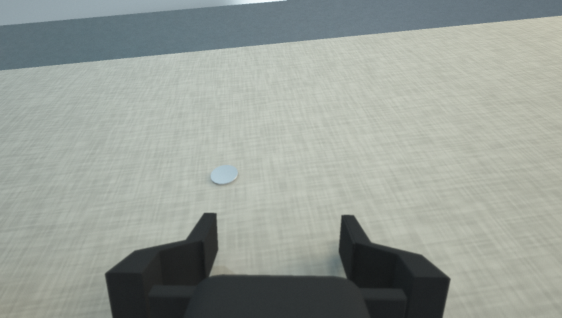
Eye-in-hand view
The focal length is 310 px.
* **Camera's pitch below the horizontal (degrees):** 40 deg
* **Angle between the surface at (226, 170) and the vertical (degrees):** 90 deg
